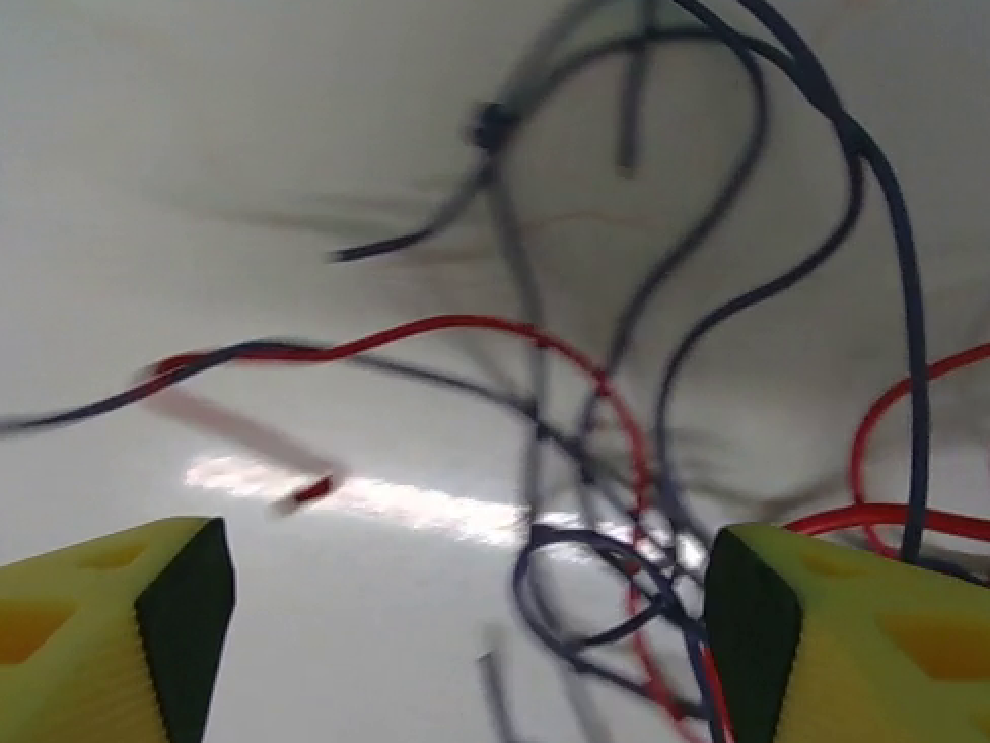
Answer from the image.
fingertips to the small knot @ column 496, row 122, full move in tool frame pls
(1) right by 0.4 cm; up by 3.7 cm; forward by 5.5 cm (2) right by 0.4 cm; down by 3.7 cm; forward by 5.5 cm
1
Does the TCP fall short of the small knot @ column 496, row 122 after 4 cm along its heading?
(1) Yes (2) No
1
